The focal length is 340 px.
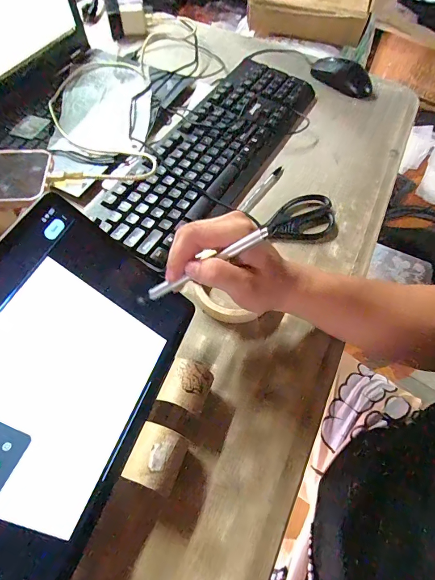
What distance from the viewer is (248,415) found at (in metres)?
0.322

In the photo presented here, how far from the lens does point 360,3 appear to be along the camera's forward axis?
0.959 metres

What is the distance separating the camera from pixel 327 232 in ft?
1.434

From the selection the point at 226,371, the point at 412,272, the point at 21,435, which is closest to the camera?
the point at 21,435

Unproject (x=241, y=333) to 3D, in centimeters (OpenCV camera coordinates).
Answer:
(2.6, 4.6, 36.6)

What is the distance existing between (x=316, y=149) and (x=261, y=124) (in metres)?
0.094

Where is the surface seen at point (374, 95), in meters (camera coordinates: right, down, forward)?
(0.276, -0.343, 0.606)

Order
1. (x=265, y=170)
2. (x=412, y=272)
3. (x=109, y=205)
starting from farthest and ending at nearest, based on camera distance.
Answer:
(x=412, y=272), (x=265, y=170), (x=109, y=205)

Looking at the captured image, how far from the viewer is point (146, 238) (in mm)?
400

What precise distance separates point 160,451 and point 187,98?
22.09 inches

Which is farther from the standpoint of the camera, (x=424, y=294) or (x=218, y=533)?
(x=424, y=294)

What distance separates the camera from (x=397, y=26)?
1.704m

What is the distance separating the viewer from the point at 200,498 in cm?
28.2

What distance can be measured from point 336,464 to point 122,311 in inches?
14.65

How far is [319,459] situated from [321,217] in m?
0.332

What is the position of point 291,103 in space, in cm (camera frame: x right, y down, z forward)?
(12.0, -30.2, 55.8)

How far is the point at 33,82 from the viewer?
56.2cm

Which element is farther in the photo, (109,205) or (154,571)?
(109,205)

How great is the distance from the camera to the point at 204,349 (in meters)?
0.355

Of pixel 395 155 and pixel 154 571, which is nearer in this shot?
pixel 154 571

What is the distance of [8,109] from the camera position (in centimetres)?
53.1

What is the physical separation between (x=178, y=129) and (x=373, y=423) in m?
0.503

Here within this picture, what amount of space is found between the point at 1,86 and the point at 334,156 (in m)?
0.522
